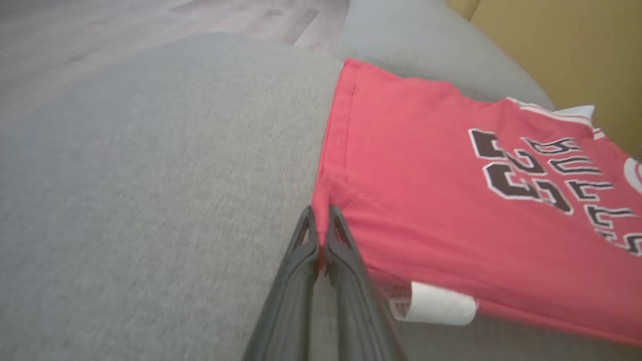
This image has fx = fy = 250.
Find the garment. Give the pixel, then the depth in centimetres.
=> <451, 200>, 18 cm
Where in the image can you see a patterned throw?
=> There isn't a patterned throw in this view.
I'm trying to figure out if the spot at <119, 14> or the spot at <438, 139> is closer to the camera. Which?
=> The spot at <438, 139>.
